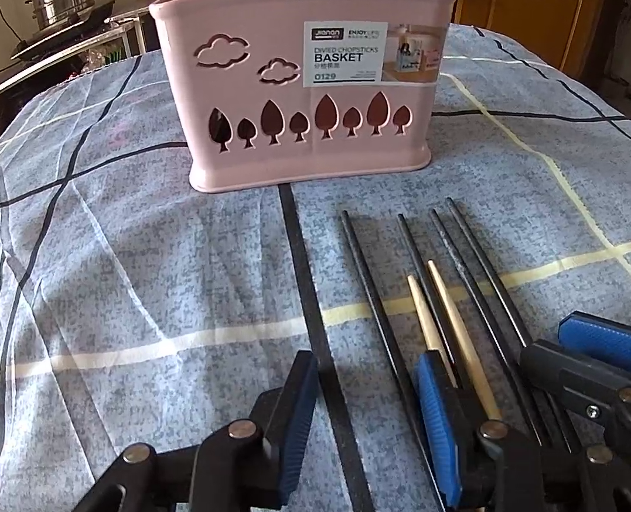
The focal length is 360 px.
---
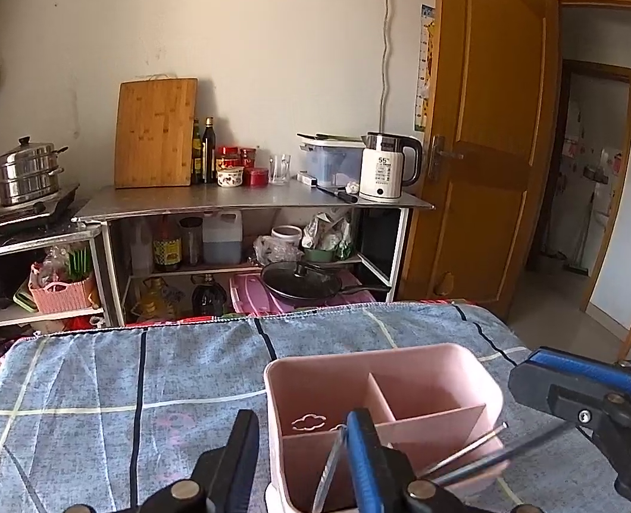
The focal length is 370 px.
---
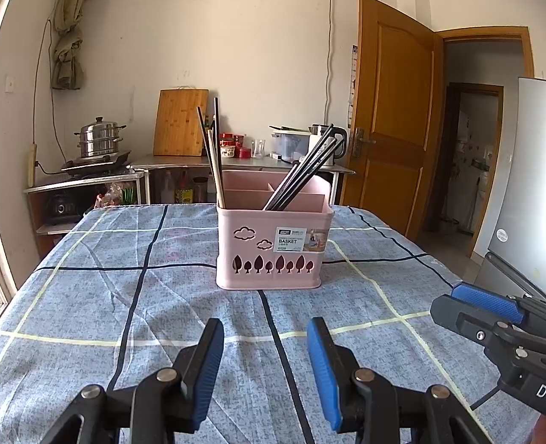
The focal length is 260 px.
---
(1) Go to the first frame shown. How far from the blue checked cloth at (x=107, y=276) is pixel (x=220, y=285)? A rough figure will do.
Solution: 0.06 m
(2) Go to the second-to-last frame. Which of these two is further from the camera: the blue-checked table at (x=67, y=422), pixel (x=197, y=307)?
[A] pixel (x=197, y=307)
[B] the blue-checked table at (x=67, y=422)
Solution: A
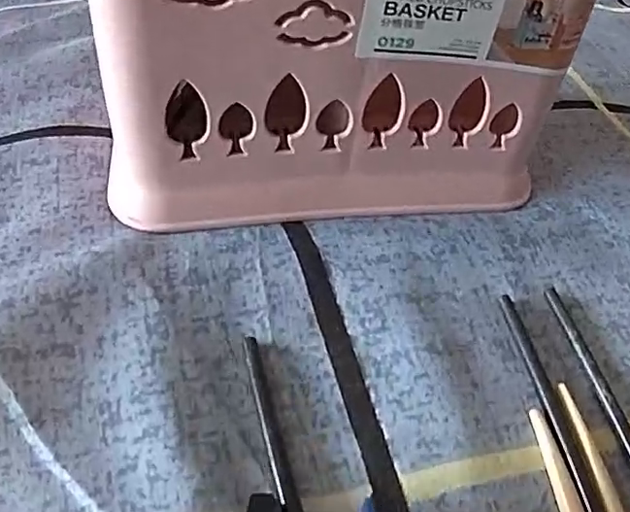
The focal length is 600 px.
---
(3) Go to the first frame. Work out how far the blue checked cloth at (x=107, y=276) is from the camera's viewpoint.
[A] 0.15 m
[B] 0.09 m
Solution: A
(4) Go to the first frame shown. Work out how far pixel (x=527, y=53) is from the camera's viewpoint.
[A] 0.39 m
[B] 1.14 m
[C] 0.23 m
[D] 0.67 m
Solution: A
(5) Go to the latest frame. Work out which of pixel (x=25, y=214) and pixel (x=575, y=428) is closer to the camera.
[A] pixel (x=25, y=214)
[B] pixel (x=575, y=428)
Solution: B
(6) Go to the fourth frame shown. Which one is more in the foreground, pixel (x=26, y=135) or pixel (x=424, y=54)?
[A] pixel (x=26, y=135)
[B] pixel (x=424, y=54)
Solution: B
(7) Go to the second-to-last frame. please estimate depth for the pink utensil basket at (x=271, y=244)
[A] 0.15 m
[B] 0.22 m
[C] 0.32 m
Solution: C
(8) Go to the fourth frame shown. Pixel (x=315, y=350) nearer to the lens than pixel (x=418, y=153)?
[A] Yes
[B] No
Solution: A
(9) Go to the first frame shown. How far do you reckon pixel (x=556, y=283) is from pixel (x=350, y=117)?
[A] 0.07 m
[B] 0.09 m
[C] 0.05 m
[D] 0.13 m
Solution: D
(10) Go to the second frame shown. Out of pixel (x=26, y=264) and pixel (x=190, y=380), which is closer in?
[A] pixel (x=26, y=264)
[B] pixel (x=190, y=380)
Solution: B
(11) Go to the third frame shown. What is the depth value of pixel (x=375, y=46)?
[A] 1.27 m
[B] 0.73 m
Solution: A
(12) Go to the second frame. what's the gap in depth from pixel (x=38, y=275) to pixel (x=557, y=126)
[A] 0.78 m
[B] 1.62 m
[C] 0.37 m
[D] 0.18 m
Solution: B
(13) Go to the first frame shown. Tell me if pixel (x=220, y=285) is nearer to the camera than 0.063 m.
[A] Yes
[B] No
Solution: B
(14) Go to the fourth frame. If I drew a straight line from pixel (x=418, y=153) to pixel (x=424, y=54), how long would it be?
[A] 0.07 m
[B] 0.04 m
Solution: B
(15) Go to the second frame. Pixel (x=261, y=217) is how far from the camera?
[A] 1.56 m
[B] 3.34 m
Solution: A
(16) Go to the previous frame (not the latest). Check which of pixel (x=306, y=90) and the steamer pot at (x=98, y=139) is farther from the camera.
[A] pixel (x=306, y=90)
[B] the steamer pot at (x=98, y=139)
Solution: A
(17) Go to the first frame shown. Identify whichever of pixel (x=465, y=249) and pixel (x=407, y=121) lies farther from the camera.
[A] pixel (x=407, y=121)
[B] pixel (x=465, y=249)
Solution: A
